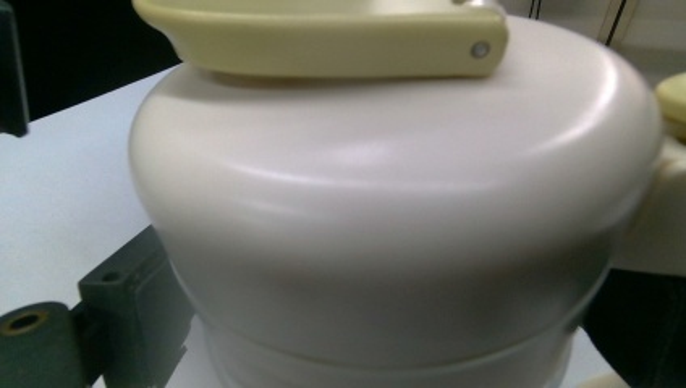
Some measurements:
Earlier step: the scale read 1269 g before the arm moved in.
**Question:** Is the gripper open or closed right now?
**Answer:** The gripper looks open, with its parts spread apart at the sides of the view.

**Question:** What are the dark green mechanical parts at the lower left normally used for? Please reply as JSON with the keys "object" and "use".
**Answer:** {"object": "gripper parts", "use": "grasping and holding objects"}

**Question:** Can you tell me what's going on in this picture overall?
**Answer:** A large, rounded, glossy white container with a pale yellow piece on top fills most of the view. Dark green and black gripper parts show at the edges, with a pale surface on the left. Part of another cream and yellow object can be seen at the right edge.

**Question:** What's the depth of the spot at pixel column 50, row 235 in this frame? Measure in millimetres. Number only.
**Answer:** 203

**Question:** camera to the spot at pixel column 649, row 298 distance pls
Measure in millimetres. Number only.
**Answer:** 65

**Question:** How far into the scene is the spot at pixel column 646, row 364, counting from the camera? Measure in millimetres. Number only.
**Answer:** 69

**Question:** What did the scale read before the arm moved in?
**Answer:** The scale read 1269 g.

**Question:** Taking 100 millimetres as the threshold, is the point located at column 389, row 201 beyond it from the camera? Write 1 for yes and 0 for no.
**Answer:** 0

